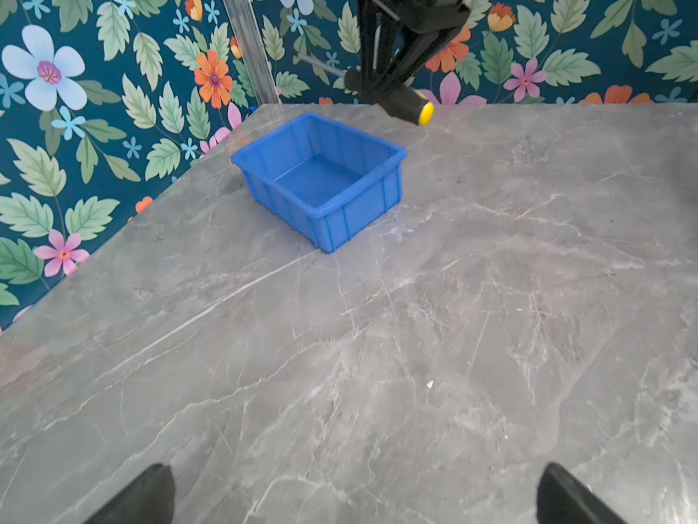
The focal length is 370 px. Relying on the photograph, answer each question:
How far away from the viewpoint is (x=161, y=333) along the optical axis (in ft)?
1.27

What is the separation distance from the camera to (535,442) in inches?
9.35

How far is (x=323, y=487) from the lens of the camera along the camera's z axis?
0.25 m

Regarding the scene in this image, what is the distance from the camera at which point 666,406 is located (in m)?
0.23

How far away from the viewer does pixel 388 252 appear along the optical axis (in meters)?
0.40

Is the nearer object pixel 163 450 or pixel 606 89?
pixel 163 450

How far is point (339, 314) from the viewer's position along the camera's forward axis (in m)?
0.35

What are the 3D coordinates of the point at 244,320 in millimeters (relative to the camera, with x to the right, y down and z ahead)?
(-104, 55, 372)

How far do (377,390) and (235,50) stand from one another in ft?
2.14

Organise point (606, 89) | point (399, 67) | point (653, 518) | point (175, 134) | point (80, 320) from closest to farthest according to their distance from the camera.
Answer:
point (653, 518)
point (399, 67)
point (80, 320)
point (606, 89)
point (175, 134)

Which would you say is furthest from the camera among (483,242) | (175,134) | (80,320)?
(175,134)

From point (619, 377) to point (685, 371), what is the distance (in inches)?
1.70

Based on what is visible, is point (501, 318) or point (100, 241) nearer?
point (501, 318)

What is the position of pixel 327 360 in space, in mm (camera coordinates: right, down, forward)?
(-18, 80, 318)

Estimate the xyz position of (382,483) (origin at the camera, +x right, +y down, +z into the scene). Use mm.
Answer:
(23, 138, 241)

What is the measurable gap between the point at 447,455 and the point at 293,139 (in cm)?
43.4

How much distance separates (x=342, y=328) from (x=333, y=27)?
496mm

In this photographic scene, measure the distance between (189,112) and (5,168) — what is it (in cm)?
26.7

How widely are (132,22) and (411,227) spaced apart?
48.2 centimetres

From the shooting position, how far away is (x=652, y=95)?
516 mm

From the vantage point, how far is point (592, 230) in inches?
14.05

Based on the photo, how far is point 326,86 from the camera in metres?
0.68

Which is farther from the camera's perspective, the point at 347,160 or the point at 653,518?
the point at 347,160
